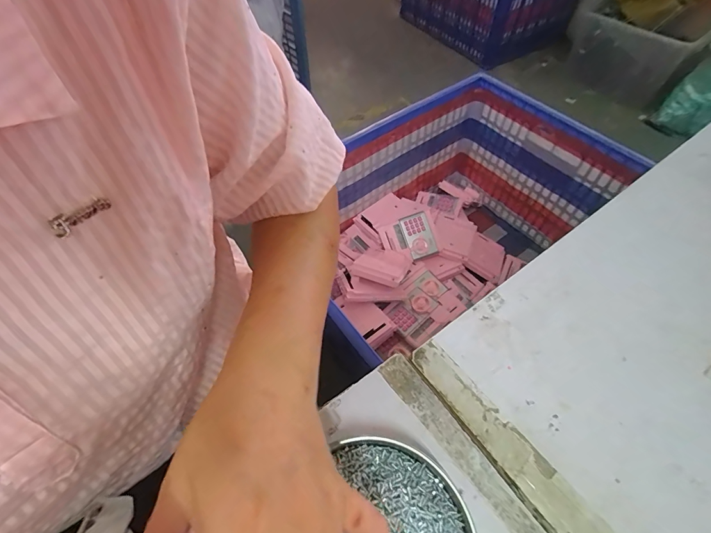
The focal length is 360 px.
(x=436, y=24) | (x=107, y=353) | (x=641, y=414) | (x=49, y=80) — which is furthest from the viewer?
(x=436, y=24)

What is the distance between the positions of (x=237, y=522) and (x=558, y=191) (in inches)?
44.97

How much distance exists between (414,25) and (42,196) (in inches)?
102.23

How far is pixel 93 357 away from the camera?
7.95 inches

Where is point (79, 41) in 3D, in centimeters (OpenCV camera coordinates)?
(-11.9, -9.7, 15.5)

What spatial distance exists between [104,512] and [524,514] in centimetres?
29.4

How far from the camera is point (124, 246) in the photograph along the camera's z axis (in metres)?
0.198

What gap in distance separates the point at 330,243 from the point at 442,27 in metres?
2.208

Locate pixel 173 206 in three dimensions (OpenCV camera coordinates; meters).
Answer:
(-0.105, -0.034, 0.207)

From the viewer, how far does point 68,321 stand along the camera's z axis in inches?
7.47

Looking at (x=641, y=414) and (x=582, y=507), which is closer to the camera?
(x=582, y=507)

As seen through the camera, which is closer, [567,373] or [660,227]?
[567,373]

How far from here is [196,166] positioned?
0.698 feet

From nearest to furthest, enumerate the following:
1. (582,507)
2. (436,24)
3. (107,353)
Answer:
(107,353)
(582,507)
(436,24)

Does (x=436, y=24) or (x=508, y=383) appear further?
(x=436, y=24)

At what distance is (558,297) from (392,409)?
0.197 meters

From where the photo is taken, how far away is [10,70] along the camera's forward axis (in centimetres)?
13.6

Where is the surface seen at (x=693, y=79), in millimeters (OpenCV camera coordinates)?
(1280, -707, 1362)

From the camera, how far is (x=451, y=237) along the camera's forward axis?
1.095m

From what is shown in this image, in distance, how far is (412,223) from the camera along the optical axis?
103.9 centimetres

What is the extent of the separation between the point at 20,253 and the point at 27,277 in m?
0.013

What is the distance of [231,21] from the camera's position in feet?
0.647

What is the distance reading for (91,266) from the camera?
0.192 meters
